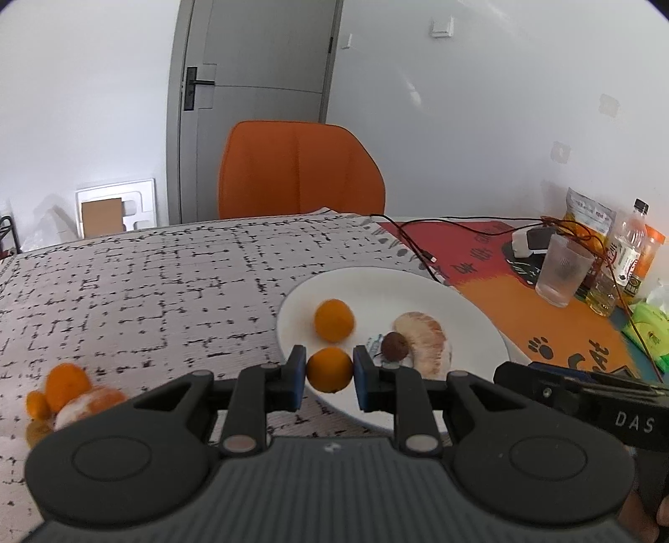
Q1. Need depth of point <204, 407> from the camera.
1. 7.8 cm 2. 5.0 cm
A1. 1. 7.8 cm

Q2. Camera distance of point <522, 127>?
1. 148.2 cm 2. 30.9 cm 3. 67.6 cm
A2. 3. 67.6 cm

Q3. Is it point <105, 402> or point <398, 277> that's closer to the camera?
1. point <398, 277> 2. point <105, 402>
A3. 2. point <105, 402>

